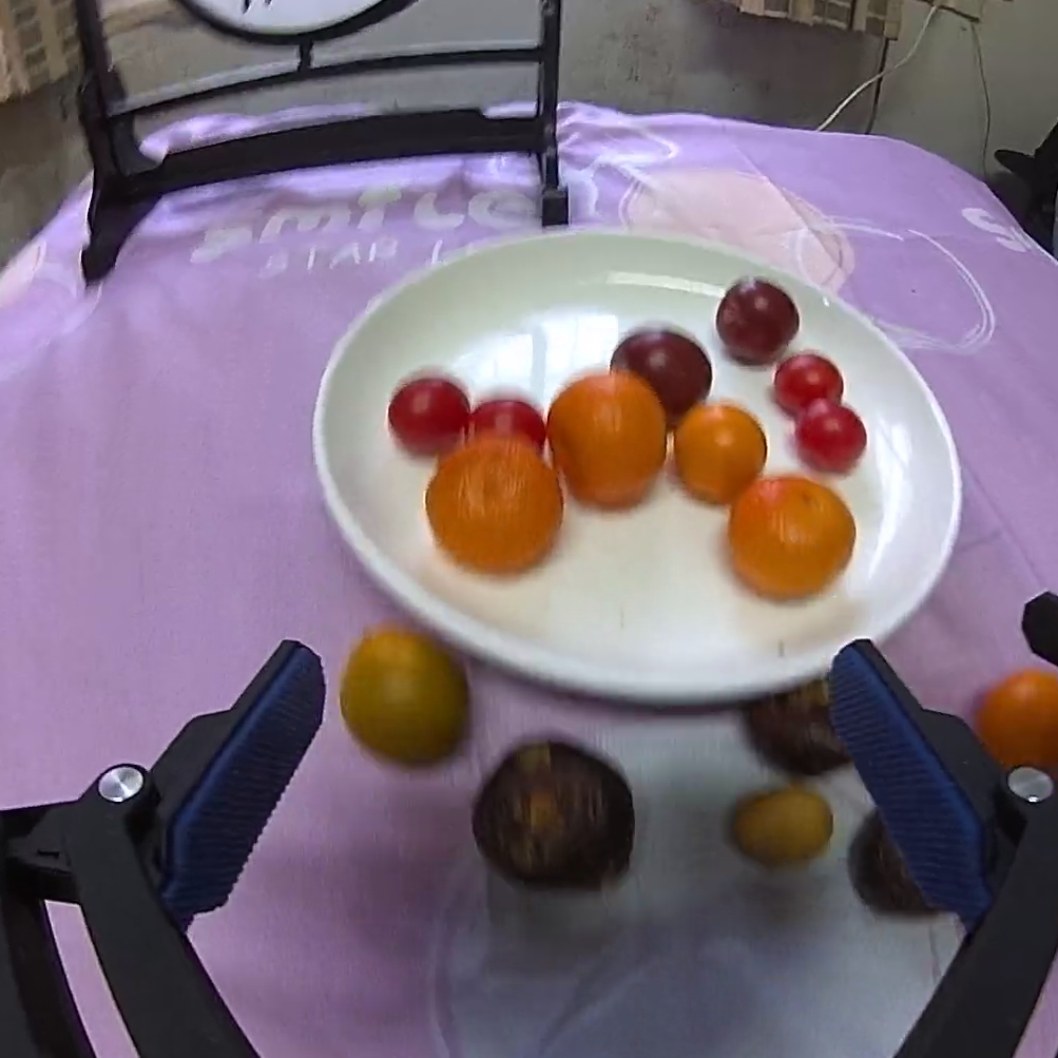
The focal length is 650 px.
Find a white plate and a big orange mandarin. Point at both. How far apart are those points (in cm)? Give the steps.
White plate: at (634, 608), depth ≈ 21.0 cm
Big orange mandarin: at (493, 494), depth ≈ 19.9 cm
Difference in the image plane ≈ 5.9 cm
Depth difference = 21.0 - 19.9 = 1.1 cm
Total distance = sqrt(difference in the image plane^2 + depth difference^2) = sqrt(5.9^2 + 1.1^2) = 6.0 cm
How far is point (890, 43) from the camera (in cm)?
87.9
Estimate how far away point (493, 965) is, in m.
0.138
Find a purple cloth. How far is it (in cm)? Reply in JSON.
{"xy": [83, 532], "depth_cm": 21.9}
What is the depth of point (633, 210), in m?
0.415
